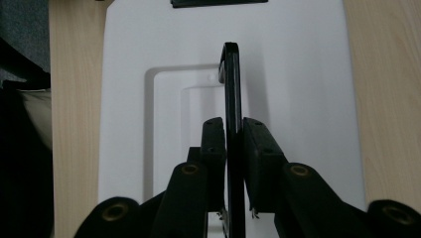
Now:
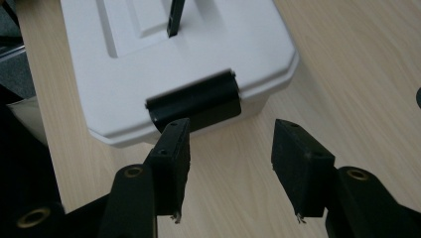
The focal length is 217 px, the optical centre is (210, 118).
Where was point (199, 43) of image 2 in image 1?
out of view
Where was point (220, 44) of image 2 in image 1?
out of view
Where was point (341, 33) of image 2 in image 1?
[410, 166]
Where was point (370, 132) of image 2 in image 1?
out of view
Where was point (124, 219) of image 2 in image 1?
on the gripper
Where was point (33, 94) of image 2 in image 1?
[51, 38]
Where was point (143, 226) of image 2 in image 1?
on the gripper
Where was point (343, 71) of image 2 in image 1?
hidden
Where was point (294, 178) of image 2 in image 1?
on the gripper
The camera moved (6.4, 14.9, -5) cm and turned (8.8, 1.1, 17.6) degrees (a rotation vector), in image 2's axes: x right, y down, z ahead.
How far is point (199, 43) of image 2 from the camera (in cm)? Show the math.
In image 1: out of view, so can't triangulate
Depth by eye ≈ 17.1 cm
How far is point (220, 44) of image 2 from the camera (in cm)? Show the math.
In image 1: out of view, so can't triangulate
Depth by eye ≈ 16.9 cm
